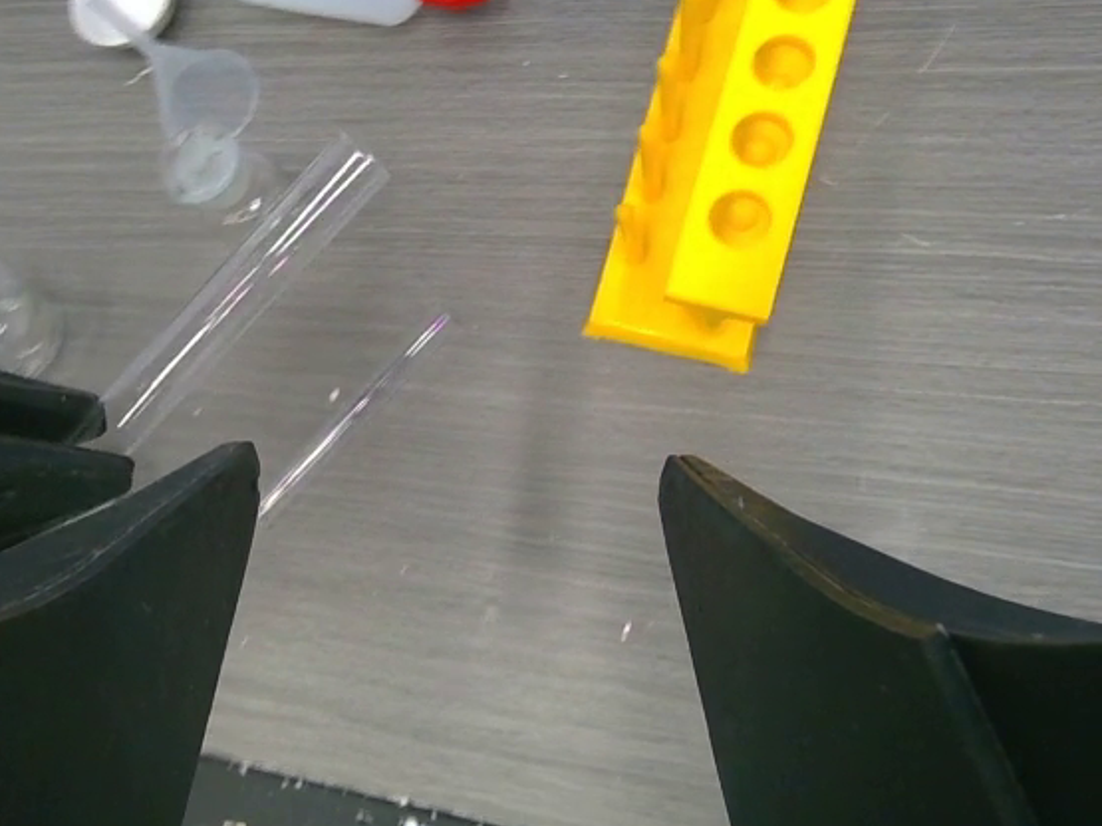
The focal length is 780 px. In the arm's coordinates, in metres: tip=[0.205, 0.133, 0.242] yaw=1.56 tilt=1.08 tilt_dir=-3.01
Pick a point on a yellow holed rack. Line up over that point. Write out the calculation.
Yellow holed rack: at (747, 72)
Going straight down, the gripper lands at: (581, 504)
Offset right in the image ≈ 0.075 m
Offset up in the image ≈ 0.159 m
Image right, in the arm's axes = (cos(yaw), sin(yaw)) = (cos(1.56), sin(1.56)) = (0.011, 1.000)
Image up, in the arm's axes = (-sin(yaw), cos(yaw)) = (-1.000, 0.011)
Move = offset right × image right + offset up × image up = 0.075 × (0.011, 1.000) + 0.159 × (-1.000, 0.011) = (-0.158, 0.077) m
Target = tip + move = (0.205, 0.133) + (-0.158, 0.077) = (0.047, 0.210) m
Distance to move = √((-0.158)² + 0.077²) = 0.176 m
Lined up before moving (within 0.02 m)? 0.176 ≥ 0.02, so no
